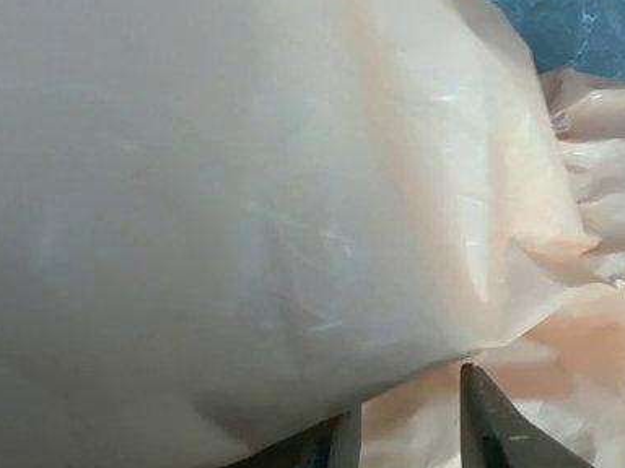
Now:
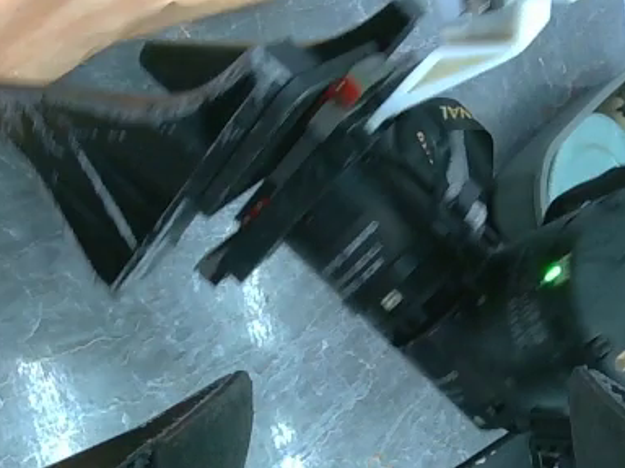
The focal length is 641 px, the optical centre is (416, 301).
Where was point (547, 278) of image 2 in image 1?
out of view
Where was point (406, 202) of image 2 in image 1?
out of view
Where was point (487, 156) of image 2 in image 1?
out of view
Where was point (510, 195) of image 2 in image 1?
out of view
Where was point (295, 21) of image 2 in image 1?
out of view
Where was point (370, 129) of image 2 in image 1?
out of view
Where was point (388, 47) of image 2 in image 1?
out of view
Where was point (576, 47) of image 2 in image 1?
out of view
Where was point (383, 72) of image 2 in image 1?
out of view
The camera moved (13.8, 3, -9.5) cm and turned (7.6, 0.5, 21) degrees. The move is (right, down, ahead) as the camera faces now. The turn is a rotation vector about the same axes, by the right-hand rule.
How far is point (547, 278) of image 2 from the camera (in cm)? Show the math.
In image 1: out of view, so can't triangulate
Depth by eye ≈ 15.9 cm
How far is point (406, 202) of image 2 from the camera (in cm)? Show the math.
In image 1: out of view, so can't triangulate
Depth by eye ≈ 21.1 cm
